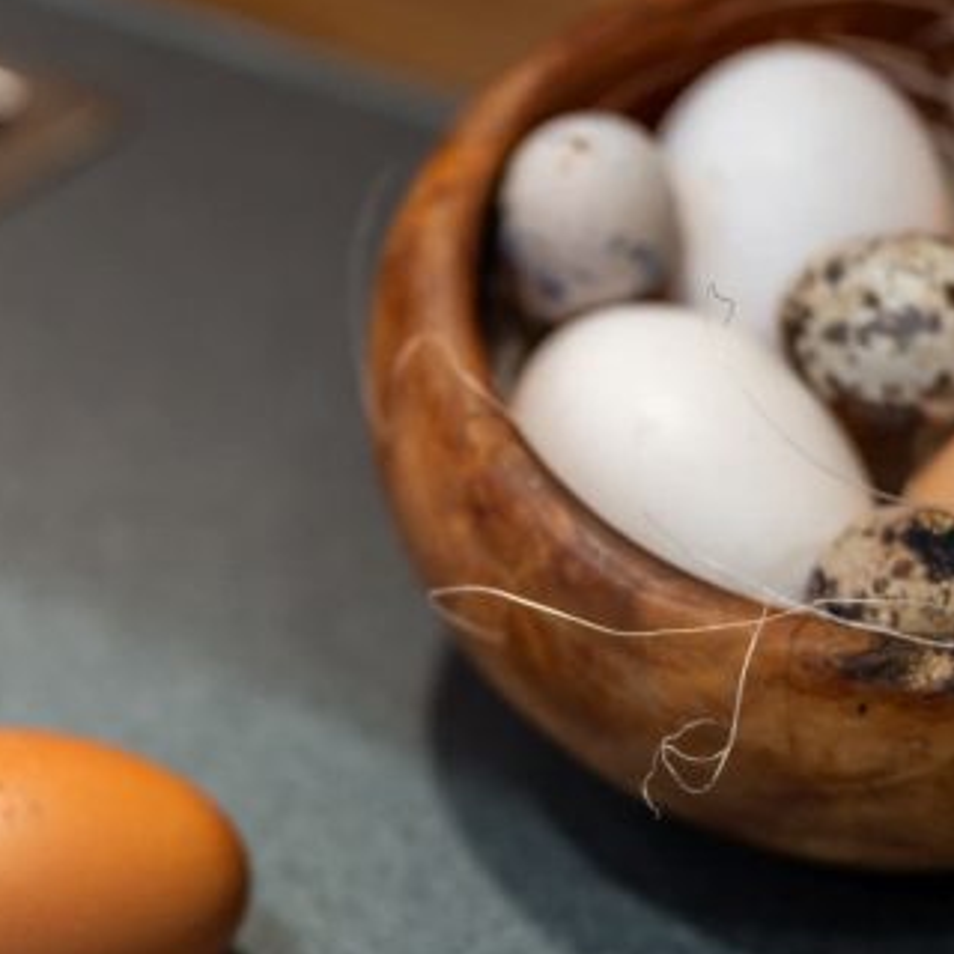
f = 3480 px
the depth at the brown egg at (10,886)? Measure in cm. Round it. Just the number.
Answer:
45
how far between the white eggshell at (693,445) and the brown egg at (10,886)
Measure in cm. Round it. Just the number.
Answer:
11
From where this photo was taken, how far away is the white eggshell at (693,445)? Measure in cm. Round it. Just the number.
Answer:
47
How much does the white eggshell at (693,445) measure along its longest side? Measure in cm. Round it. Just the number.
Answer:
5
